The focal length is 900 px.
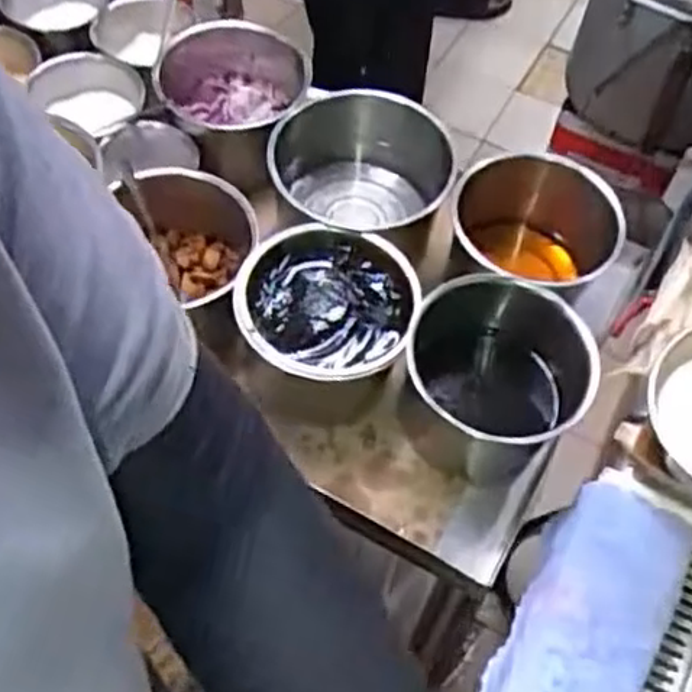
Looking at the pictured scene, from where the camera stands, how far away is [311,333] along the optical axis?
77.2cm

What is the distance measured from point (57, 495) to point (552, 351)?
0.63 m

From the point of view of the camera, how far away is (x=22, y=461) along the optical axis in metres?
0.24

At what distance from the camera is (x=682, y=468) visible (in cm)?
72.8

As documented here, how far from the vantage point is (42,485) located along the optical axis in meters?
0.25

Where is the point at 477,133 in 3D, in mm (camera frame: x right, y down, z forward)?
(335, -543, 2309)

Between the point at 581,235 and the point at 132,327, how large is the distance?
2.254 ft

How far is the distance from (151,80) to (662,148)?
1.08 meters

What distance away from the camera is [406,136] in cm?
94.7

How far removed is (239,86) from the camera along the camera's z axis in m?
1.01

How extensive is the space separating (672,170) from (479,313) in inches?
40.56

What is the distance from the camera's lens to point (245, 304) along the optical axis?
76.1 centimetres

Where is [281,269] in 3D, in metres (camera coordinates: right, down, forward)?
(-0.057, -0.067, 0.795)

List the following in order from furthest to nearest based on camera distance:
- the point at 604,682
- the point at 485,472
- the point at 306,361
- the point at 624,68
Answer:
the point at 624,68 > the point at 485,472 > the point at 306,361 > the point at 604,682

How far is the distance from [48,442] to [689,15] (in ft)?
4.61

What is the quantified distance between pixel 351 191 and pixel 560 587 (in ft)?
1.52

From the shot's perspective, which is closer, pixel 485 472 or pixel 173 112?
pixel 485 472

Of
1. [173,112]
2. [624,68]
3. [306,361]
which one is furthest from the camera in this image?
[624,68]

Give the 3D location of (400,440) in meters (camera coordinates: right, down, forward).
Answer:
(0.049, 0.087, 0.822)

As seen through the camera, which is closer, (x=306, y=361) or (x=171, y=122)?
(x=306, y=361)

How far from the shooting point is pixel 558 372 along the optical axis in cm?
83.5

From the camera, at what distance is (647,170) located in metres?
1.71
